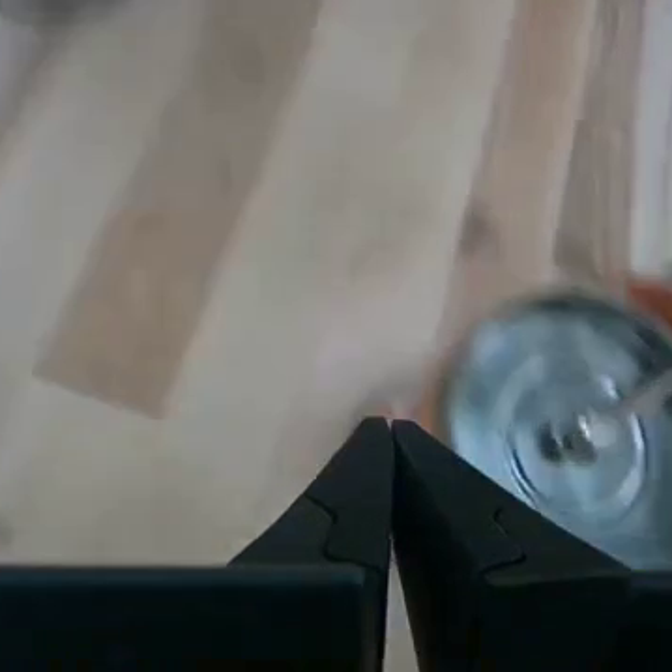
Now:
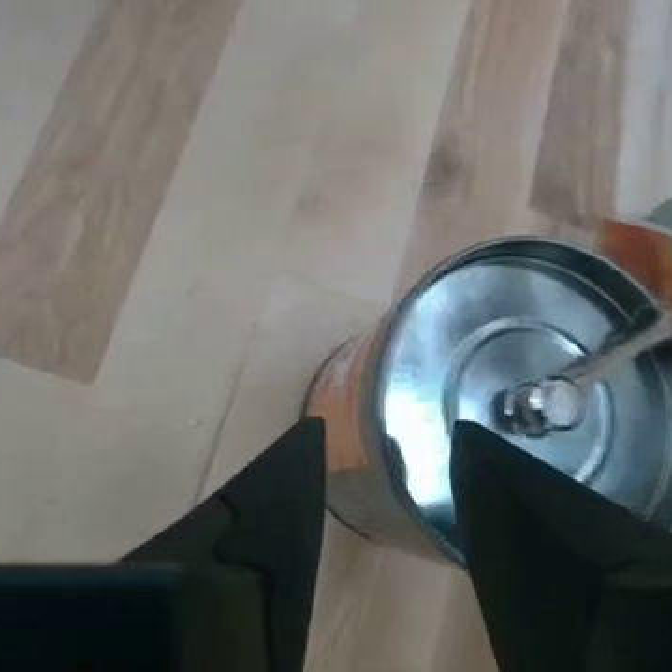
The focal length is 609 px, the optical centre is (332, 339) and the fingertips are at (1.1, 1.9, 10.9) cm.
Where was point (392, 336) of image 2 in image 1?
[454, 374]
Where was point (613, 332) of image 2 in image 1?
[642, 374]
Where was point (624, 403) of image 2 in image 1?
[656, 436]
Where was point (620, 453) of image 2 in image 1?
[655, 480]
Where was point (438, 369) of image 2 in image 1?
[492, 404]
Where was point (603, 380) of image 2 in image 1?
[637, 414]
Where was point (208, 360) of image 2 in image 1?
[265, 399]
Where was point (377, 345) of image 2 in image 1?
[439, 382]
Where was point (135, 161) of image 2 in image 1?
[199, 224]
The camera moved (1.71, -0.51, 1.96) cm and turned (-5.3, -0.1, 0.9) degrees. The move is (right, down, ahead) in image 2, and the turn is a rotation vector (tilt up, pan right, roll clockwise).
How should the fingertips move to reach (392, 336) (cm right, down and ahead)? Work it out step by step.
Same point in image 1: (454, 374)
Lens distortion: small
With the camera's turn undone = (454, 374) rotated by (5.3, 0.1, -0.9) degrees = (455, 316)
Disparity in x = 455 - 392 = 63 px
Pixels from centre = 455 - 332 = 123 px
Depth = (focal length * move right - pixels from centre * move ahead) / disparity = (609 * 1.71 - 123 * 1.96) / 63 = (1041.39 - 241.08) / 63 = 800.31 / 63 = 12.7 cm
Right of the camera = (x - centre x) * depth / focal length = (392 - 332) * 12.7 / 609 = 1.3 cm
Down from the camera = (y - centre y) * depth / focal length = (336 - 339) * 12.7 / 609 = -0.1 cm
Offset = (right, down, depth) - fingertips = (1.3, -0.1, 12.7) - (1.1, 1.9, 10.9) = (0.2, -2.0, 1.8) cm
If I closed now, would that point be between the fingertips? no
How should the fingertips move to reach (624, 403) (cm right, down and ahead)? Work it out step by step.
Same point in image 1: (656, 436)
Lens distortion: small
With the camera's turn undone = (656, 436) rotated by (5.3, 0.1, -0.9) degrees = (655, 374)
Disparity in x = 655 - 624 = 31 px
Pixels from centre = 655 - 332 = 323 px
Depth = (focal length * move right - pixels from centre * move ahead) / disparity = (609 * 1.71 - 323 * 1.96) / 31 = (1041.39 - 633.08) / 31 = 408.31 / 31 = 13.2 cm
Right of the camera = (x - centre x) * depth / focal length = (624 - 332) * 13.2 / 609 = 6.3 cm
Down from the camera = (y - centre y) * depth / focal length = (403 - 339) * 13.2 / 609 = 1.4 cm
Offset = (right, down, depth) - fingertips = (6.3, 1.4, 13.2) - (1.1, 1.9, 10.9) = (5.2, -0.5, 2.3) cm
If I closed now, would that point be between the fingertips? no
